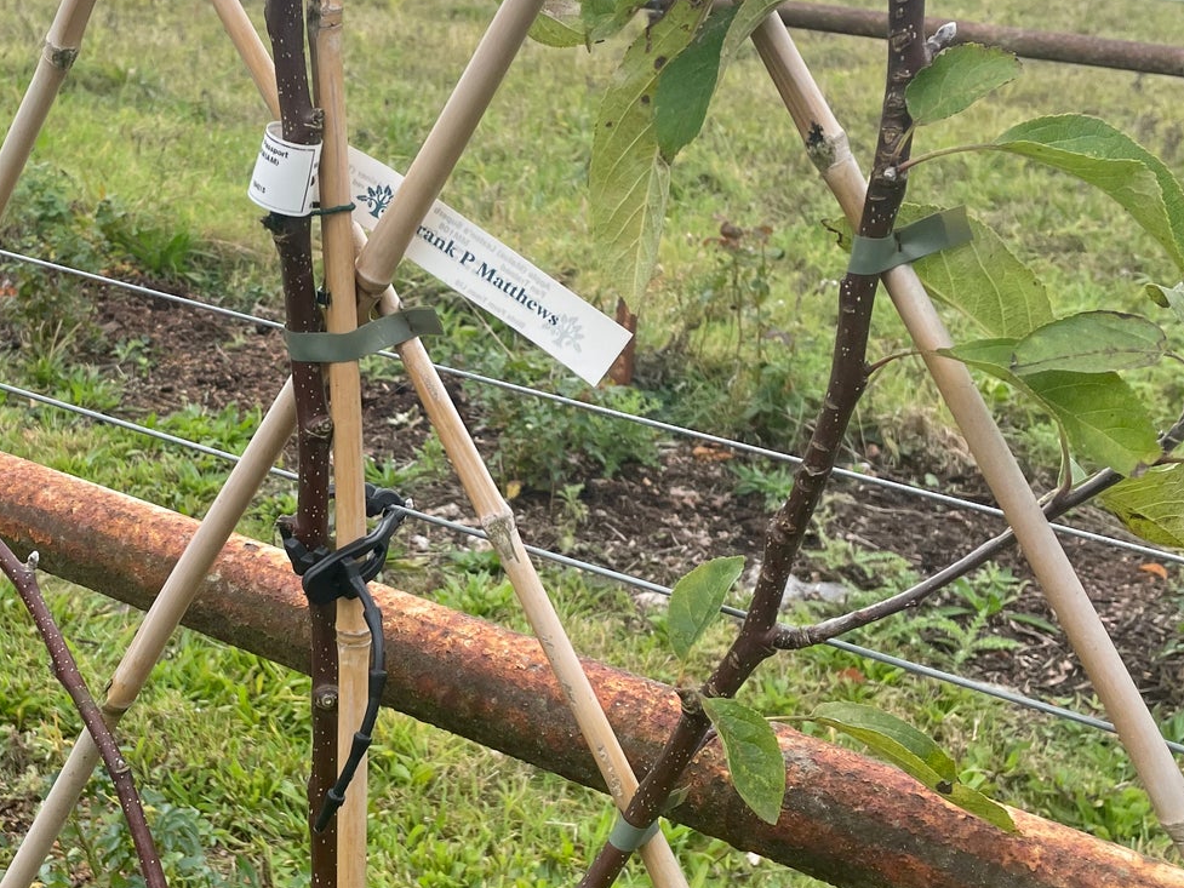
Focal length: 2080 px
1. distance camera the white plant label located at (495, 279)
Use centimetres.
Its depth is about 72.3 cm.
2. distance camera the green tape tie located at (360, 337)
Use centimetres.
Its depth is about 70.9 cm.
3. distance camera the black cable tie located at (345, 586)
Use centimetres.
Its depth is about 72.3 cm.
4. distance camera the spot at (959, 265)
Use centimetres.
Its depth is about 60.3 cm.
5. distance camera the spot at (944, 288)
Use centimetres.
Its depth is about 60.4 cm.
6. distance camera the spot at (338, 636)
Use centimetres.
Its depth is about 75.2 cm.
